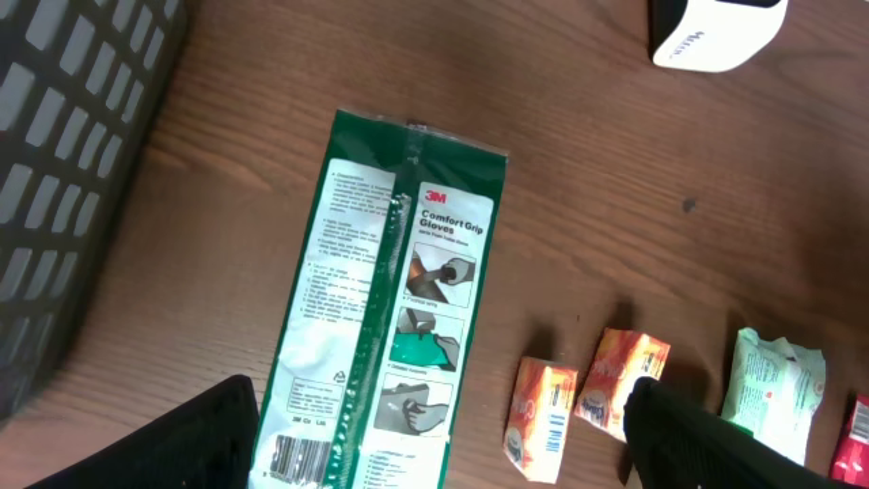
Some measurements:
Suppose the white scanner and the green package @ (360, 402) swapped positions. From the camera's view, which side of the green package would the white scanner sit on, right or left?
Left.
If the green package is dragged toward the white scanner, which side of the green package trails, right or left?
Left.
